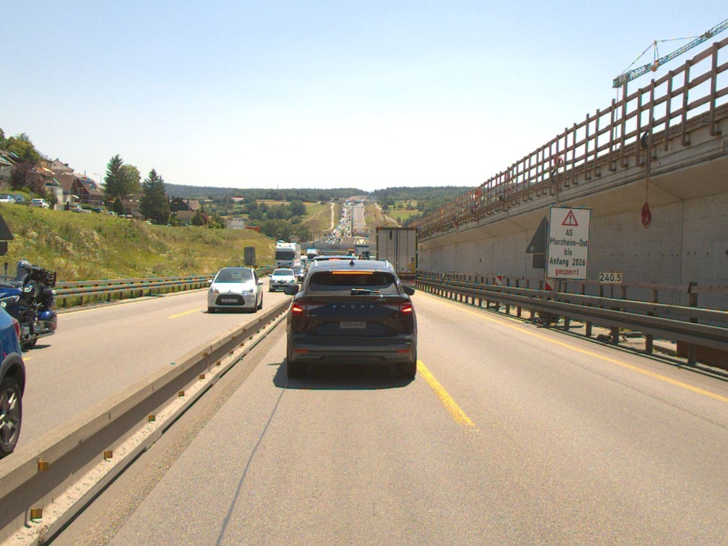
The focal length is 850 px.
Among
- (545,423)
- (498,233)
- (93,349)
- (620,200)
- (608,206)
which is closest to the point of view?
(545,423)

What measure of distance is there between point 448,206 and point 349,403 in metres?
59.2

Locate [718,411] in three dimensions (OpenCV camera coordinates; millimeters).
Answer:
(3893, 1450, 9426)

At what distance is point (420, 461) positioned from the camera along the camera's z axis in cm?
674

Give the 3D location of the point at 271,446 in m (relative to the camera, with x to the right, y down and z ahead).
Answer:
(-0.80, 1.43, 7.41)

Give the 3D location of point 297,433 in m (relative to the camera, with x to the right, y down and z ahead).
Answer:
(-0.61, 1.41, 7.91)

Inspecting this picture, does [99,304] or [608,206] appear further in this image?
[99,304]

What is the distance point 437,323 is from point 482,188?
29.2 m

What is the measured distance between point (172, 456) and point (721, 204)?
715 inches

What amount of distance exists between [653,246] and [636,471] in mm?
20662

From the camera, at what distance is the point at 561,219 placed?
80.1ft

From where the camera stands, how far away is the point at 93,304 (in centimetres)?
3364

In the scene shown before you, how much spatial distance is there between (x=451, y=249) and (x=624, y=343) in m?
58.2

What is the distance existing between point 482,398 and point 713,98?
12.3 metres

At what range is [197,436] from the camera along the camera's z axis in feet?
25.3

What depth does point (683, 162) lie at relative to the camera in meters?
21.2

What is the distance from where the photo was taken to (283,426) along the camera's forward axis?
8165mm

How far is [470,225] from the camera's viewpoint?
56857mm

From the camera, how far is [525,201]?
39228 mm

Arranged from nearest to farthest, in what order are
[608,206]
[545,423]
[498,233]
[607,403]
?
[545,423], [607,403], [608,206], [498,233]

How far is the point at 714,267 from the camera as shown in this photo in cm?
2174

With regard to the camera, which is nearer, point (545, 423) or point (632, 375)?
point (545, 423)

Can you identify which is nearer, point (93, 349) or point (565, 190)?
point (93, 349)
